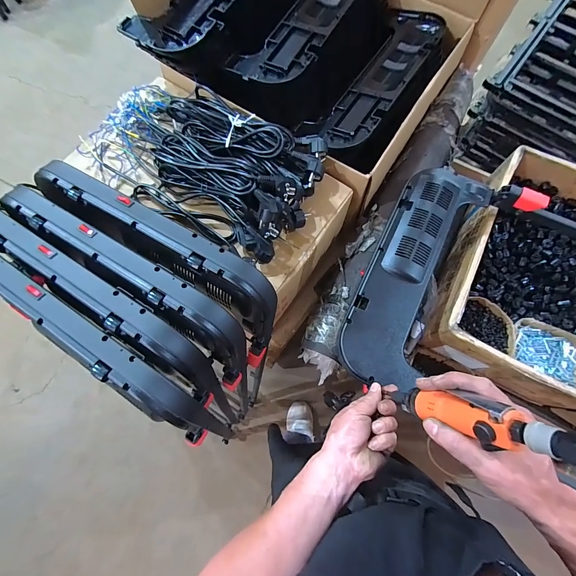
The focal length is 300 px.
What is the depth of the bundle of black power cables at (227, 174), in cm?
58.7
